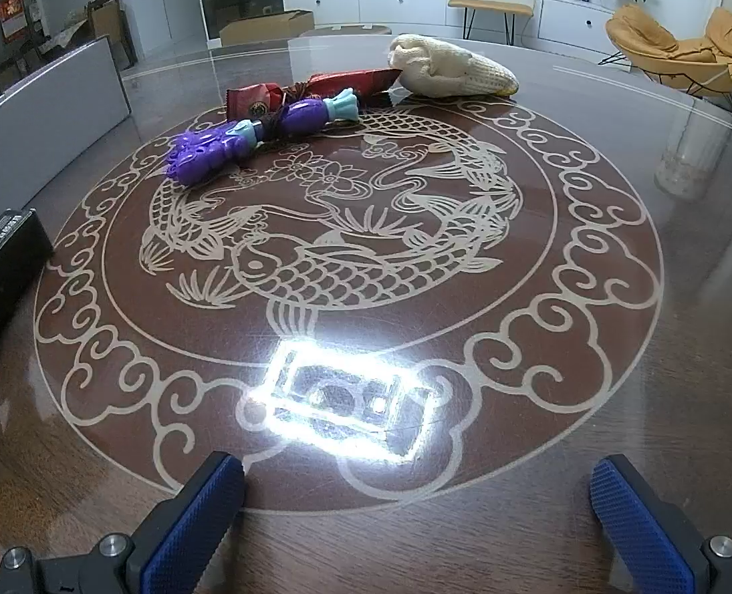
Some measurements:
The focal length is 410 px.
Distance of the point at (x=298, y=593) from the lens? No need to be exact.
Depth: 0.09 meters.

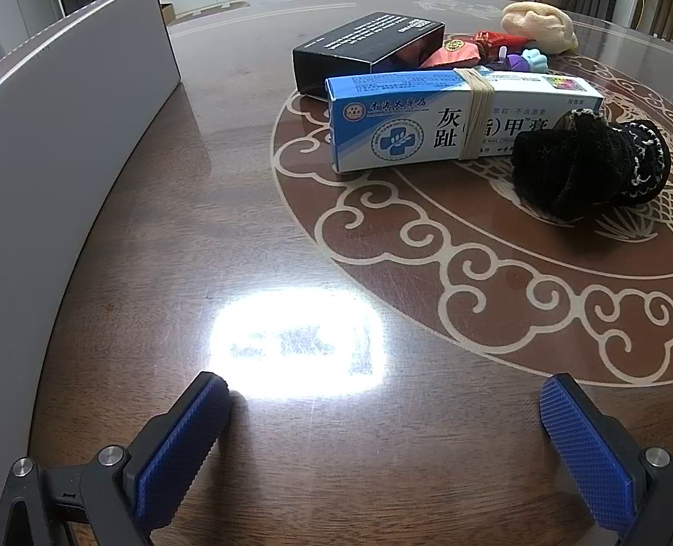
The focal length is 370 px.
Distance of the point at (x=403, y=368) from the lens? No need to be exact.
Depth: 0.13 meters.

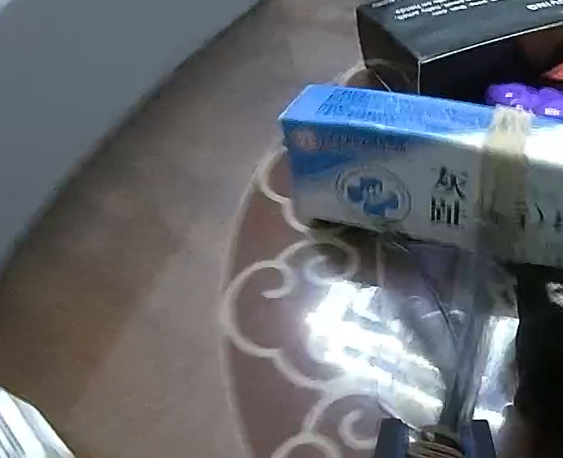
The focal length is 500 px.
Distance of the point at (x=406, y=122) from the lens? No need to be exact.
Depth: 0.13 meters.

